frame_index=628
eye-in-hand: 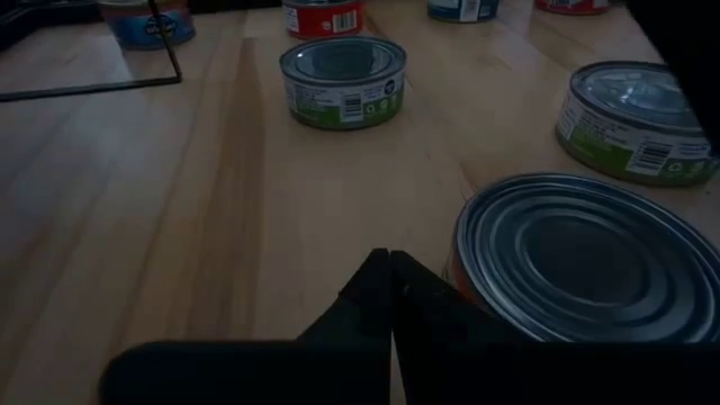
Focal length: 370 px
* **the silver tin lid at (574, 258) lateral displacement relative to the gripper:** 5.6 centimeters right
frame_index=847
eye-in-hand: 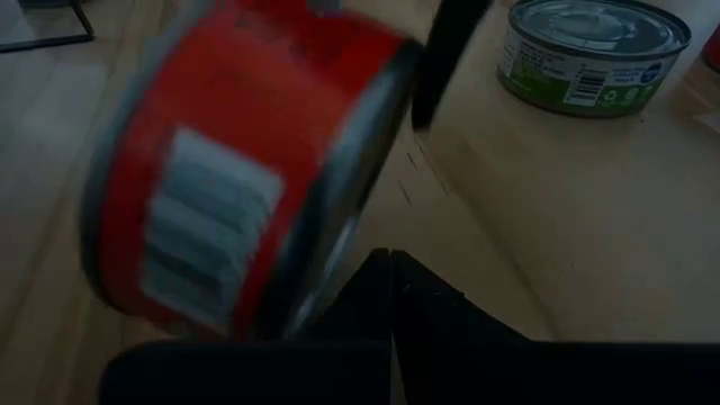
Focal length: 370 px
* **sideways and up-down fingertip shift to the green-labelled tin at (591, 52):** 9.2 centimeters right, 6.5 centimeters up
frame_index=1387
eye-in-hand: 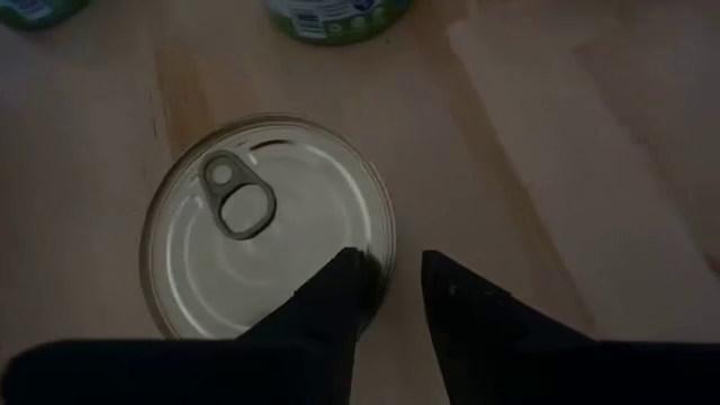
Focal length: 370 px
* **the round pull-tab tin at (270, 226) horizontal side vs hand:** left
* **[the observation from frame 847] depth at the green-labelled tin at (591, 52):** 16.2 centimeters
